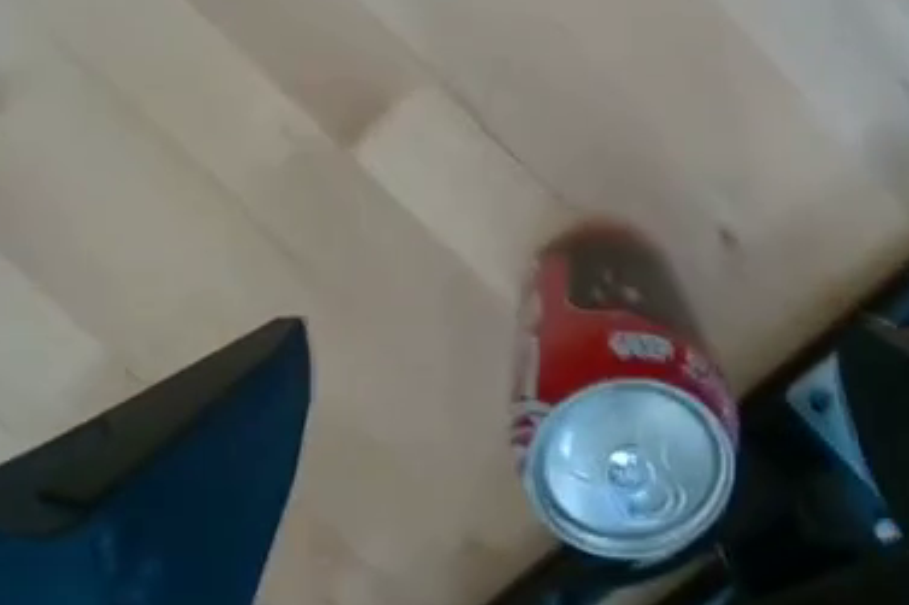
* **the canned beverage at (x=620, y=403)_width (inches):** 2.3
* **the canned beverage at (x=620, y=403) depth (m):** 0.200
